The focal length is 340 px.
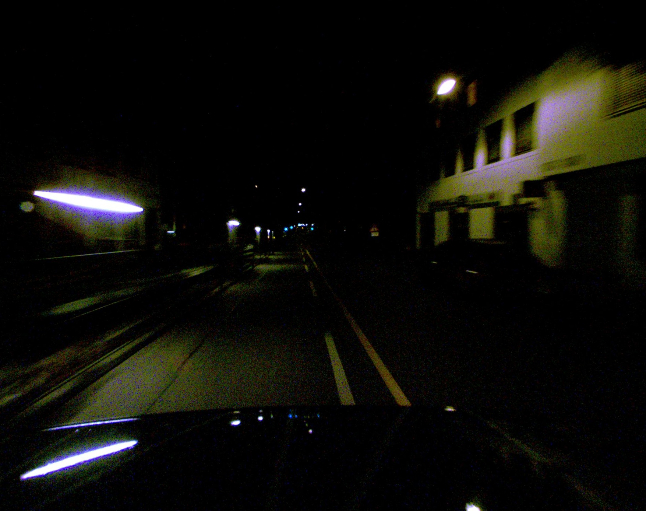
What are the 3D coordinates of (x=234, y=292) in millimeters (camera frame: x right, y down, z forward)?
(-2745, 1108, 10023)

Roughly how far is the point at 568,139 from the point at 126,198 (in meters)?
24.4

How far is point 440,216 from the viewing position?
19511mm

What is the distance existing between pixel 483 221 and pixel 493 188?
5.26 feet

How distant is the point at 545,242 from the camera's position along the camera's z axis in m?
11.6

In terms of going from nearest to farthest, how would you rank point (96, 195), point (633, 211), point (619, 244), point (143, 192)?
point (633, 211), point (619, 244), point (96, 195), point (143, 192)

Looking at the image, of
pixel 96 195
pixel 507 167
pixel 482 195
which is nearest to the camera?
pixel 507 167

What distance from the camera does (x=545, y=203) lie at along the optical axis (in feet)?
37.6

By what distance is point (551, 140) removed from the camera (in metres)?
10.5

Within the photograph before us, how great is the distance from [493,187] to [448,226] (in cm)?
444

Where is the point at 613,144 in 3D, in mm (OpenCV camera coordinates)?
(6870, -2672, 8513)

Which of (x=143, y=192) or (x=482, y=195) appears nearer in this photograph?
(x=482, y=195)

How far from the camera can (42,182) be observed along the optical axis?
14.8 meters

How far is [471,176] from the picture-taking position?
16.0m

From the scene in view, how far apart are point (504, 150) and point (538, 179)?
7.45 feet

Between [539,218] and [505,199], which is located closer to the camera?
[539,218]

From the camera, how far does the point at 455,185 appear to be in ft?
57.8

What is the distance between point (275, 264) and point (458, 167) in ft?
35.5

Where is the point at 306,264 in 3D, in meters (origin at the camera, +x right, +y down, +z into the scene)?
(-1.06, 0.48, 18.97)

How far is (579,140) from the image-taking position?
9.44m

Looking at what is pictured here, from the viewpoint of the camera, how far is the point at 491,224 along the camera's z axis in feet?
48.0

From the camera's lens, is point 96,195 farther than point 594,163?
Yes

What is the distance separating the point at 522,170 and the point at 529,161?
1.39 ft
